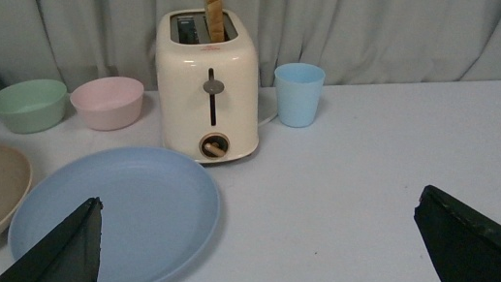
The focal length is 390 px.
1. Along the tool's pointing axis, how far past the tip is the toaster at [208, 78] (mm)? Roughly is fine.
343 mm more.
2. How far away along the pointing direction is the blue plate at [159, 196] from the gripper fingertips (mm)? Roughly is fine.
Still 289 mm.
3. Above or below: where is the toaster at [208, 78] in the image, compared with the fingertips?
In the image, the toaster at [208, 78] is above the fingertips.
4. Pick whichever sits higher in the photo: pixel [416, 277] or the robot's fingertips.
The robot's fingertips are higher in the photo.
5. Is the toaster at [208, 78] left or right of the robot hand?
That's left.
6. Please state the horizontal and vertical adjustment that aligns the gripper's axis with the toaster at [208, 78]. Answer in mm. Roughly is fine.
The in-plane displacement from the gripper axis to the toaster at [208, 78] amounts to 14 mm to the left and 125 mm down.
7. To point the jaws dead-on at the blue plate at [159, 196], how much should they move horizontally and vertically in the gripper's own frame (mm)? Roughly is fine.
The gripper should go 75 mm to the left and 261 mm down.
